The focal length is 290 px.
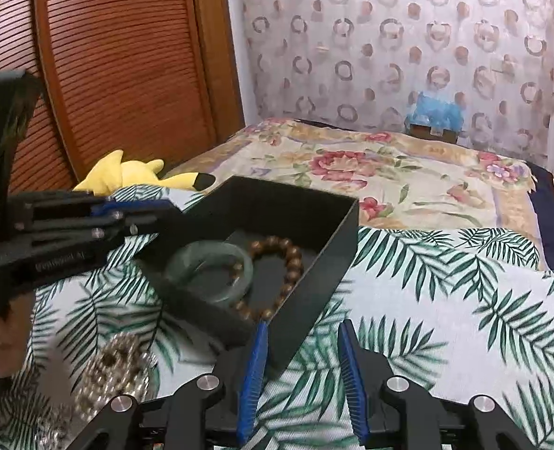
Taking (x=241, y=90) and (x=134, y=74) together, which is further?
(x=241, y=90)

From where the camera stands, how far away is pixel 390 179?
0.936 metres

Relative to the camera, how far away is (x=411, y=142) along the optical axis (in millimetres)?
1157

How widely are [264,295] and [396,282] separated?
0.351 feet

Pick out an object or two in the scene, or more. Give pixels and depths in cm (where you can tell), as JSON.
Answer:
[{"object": "black open box", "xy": [331, 241], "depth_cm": 18.2}, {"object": "yellow plush toy", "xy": [135, 172], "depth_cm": 72.7}, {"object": "brown wooden bead bracelet", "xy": [289, 265]}, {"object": "pale green jade bangle", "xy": [210, 269]}]

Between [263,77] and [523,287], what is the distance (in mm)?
2318

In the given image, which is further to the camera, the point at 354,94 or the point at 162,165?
the point at 354,94

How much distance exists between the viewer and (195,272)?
253 millimetres

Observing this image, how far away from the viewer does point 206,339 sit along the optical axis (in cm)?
20.1

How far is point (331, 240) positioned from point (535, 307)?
0.617 feet

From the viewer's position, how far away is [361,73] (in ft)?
5.713

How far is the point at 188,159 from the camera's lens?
131.0 centimetres

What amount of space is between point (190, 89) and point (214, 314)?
130.4 centimetres

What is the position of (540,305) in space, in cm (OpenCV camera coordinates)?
(22.1, 6.0, 16.0)

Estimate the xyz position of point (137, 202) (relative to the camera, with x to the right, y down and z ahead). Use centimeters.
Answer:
(-9.4, -1.7, 18.1)

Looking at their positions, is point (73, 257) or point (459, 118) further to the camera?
point (459, 118)

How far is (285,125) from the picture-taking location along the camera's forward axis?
1.421m

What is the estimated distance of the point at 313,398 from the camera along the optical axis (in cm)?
15.3
